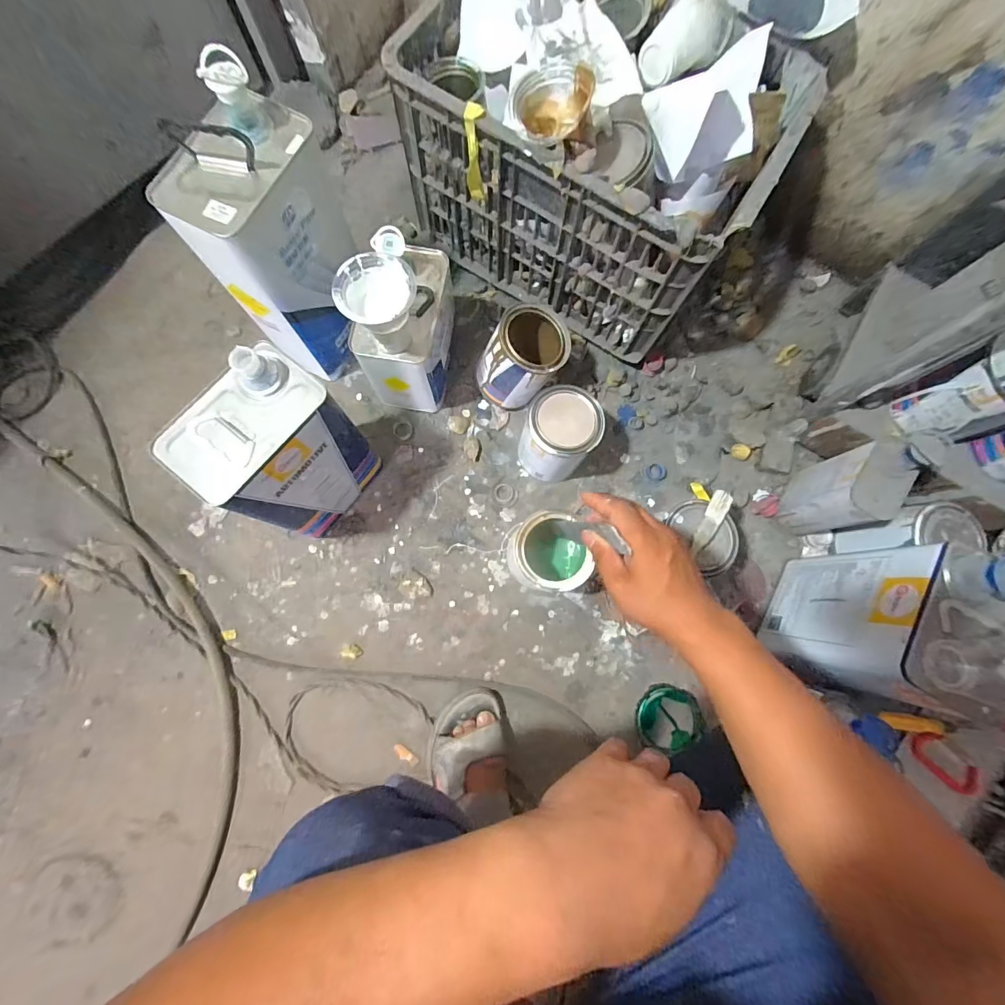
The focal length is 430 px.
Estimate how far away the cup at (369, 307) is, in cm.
53.6
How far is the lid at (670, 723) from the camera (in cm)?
63.3
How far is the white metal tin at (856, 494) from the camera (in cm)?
62.3
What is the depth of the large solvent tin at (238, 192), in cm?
56.2
